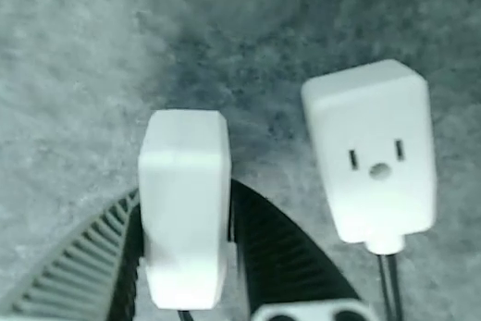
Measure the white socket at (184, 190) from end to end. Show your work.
True size ≈ 5.7 cm
Edge pixels: (184, 109), (184, 309)
Apparent size = 309 − 109 = 200 px
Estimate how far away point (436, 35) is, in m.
0.123
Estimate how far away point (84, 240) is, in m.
0.099
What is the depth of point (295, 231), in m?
0.104
